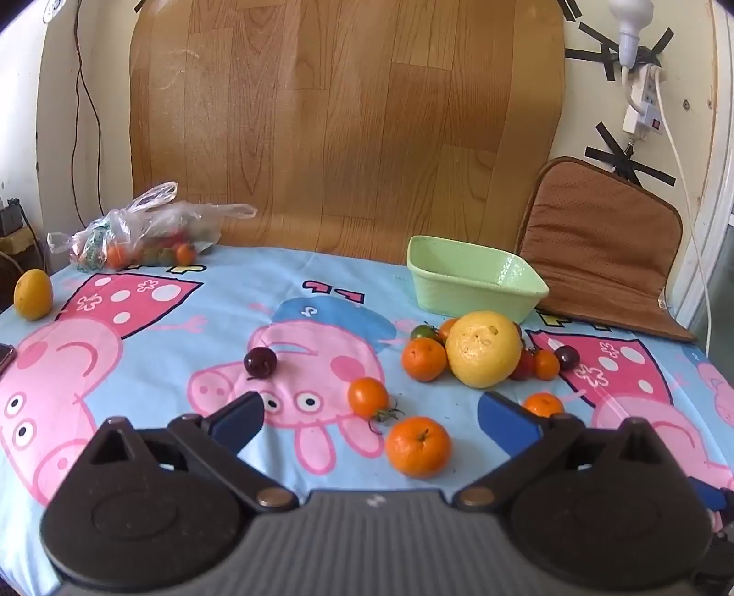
Operator: If you covered the left half of this photo with your hand, would most of the brown cushion at [602, 240] still be visible?
Robot: yes
Operator: If a spotlight crossed the photo starting at the left edge, would it light the yellow fruit at [482, 342] before or after lighting the centre?
Robot: after
